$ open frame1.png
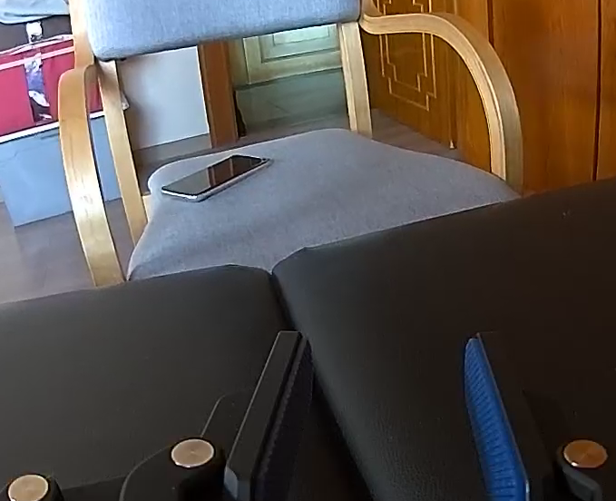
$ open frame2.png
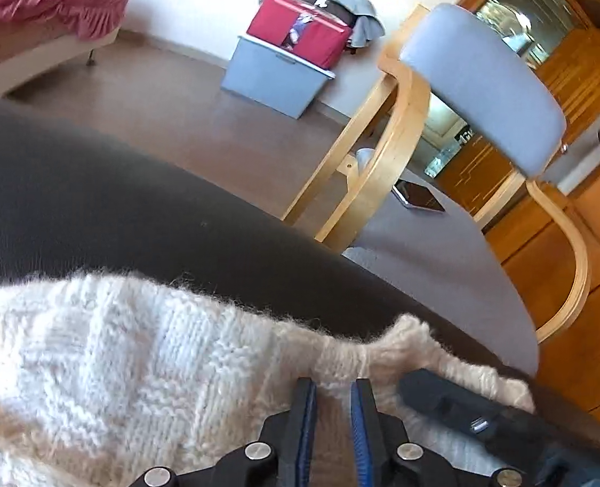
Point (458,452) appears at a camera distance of 11.5 cm.
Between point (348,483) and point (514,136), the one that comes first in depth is point (348,483).
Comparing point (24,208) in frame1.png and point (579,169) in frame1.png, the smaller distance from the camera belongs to point (579,169) in frame1.png.
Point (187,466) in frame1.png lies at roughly 8.0 cm from the camera.
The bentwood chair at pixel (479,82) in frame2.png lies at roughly 58.0 cm from the camera.
